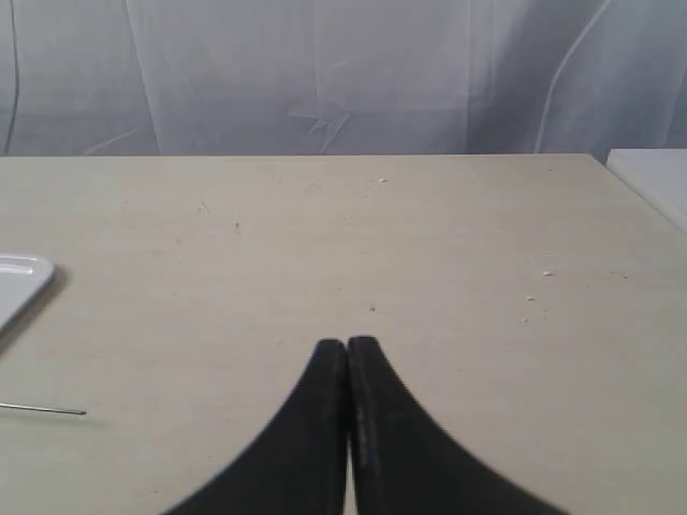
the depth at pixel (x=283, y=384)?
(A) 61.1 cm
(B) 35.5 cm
B
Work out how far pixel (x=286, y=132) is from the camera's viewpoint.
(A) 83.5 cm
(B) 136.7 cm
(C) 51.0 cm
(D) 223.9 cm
A
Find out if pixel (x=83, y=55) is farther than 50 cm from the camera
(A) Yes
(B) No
A
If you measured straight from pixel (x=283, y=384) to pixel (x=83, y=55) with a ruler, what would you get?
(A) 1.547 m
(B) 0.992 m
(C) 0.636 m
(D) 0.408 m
C
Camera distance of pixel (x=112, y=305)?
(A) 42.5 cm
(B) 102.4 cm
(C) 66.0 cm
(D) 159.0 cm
A
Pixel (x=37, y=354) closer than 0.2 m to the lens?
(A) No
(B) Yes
A
